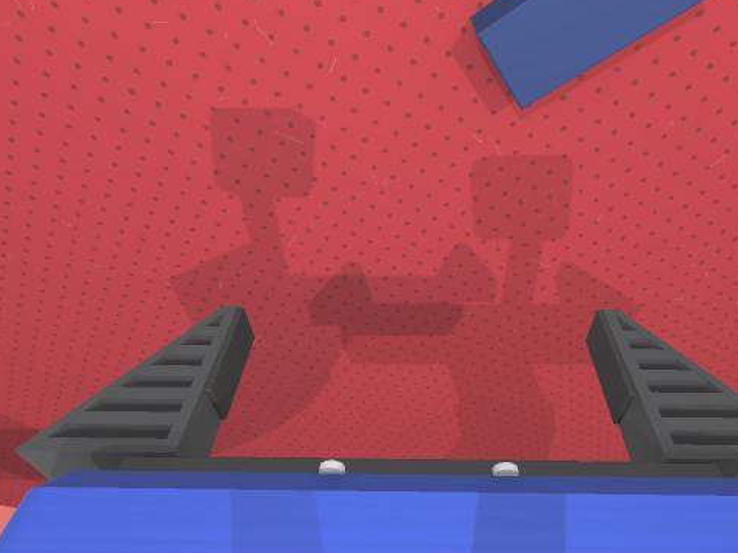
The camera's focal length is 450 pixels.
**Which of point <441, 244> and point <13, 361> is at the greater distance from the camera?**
point <13, 361>

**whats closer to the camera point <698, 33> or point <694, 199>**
point <698, 33>

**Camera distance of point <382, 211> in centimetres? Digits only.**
23.2

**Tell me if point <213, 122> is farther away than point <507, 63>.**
Yep

